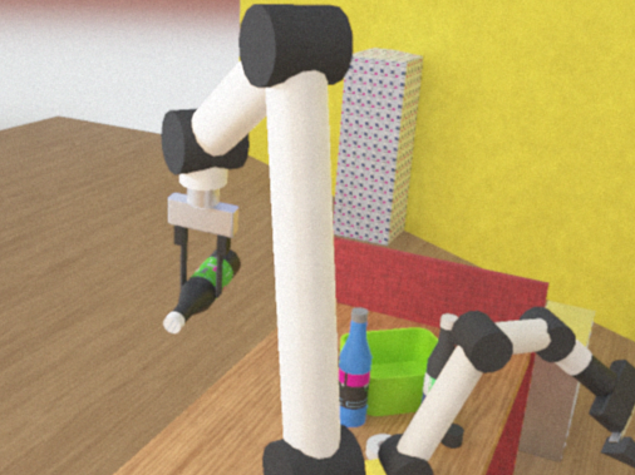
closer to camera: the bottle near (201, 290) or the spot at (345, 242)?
bottle near (201, 290)
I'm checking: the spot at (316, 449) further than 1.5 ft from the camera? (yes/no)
Yes.
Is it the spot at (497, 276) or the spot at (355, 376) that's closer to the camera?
spot at (355, 376)
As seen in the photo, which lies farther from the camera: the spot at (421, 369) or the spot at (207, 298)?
spot at (421, 369)
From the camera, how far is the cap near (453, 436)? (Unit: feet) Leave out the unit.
4.7
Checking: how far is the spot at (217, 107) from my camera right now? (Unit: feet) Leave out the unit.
3.6
